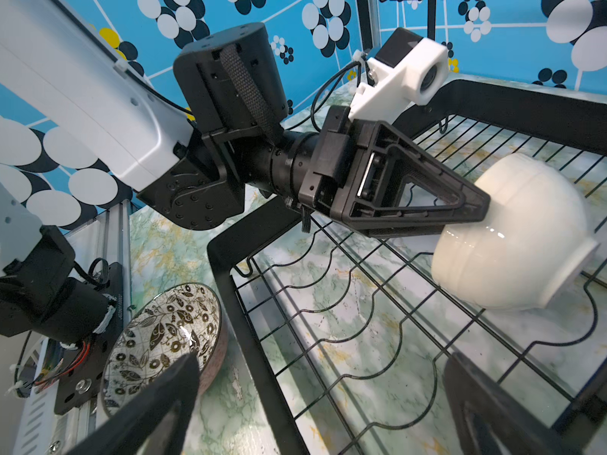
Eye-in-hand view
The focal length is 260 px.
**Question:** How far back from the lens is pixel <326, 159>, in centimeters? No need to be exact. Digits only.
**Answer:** 17

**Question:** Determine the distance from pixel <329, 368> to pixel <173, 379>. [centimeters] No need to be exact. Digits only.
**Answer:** 18

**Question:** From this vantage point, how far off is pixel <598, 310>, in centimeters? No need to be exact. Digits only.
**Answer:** 19

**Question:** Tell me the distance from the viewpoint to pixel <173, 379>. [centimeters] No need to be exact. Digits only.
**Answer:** 8

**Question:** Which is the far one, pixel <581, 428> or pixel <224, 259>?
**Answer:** pixel <224, 259>

